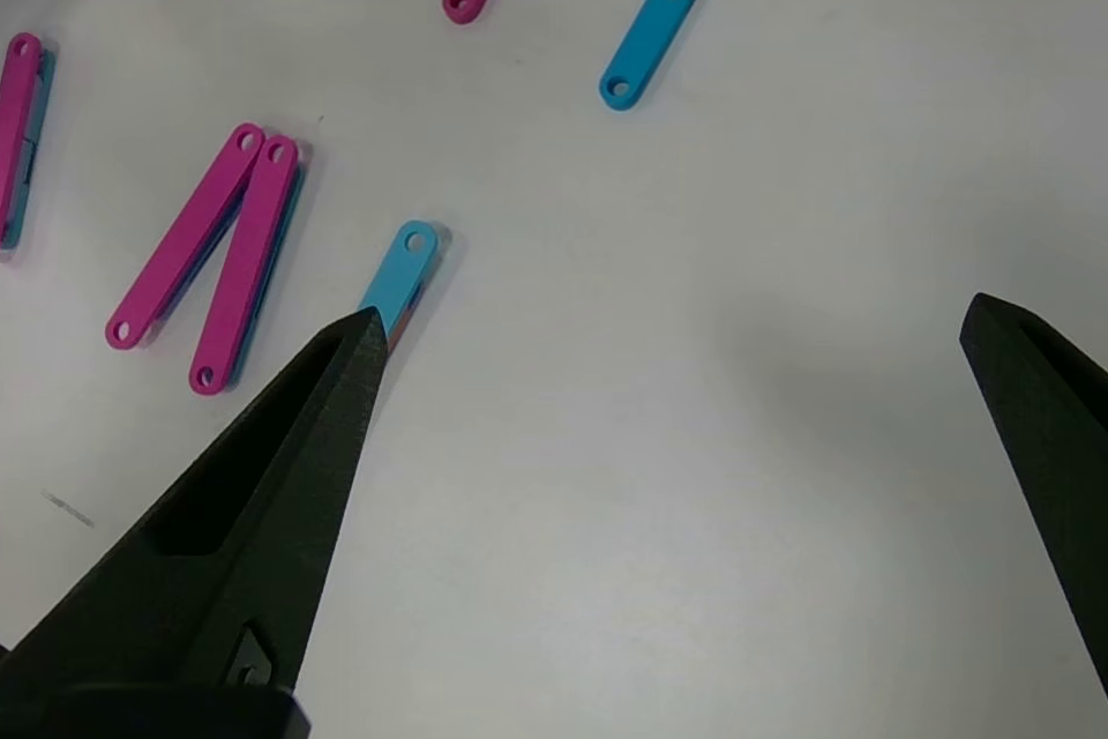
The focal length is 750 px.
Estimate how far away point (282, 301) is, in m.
0.361
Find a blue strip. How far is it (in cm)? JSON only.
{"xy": [654, 13], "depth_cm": 33.0}
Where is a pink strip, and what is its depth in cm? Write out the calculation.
Position in the image: (182, 244)
Edge pixels: (116, 347), (260, 128)
Span in the image = √((260 − 116)² + (347 − 128)²) = 262 px
Actual span ≈ 13.0 cm
Distance = focal length × actual span ÷ span in the image = 750 × 13.0 ÷ 262 = 37.2 cm
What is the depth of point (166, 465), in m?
0.362
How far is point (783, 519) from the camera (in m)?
0.292
